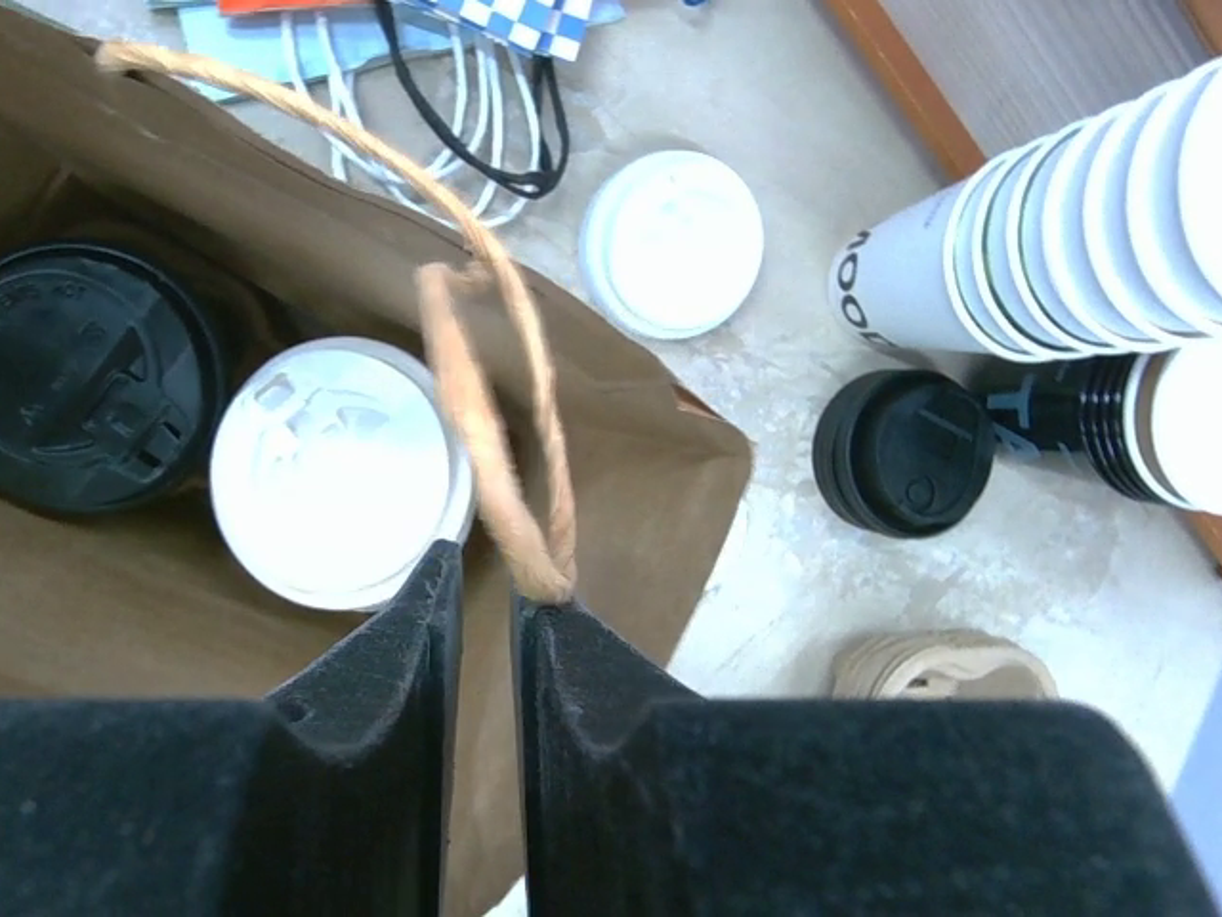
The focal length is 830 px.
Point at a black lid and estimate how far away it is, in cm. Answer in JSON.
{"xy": [904, 453], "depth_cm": 41.5}
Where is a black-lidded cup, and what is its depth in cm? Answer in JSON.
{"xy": [77, 377], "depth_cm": 26.5}
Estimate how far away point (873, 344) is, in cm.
44.2
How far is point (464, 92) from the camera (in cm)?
39.3
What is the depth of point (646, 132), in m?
0.416
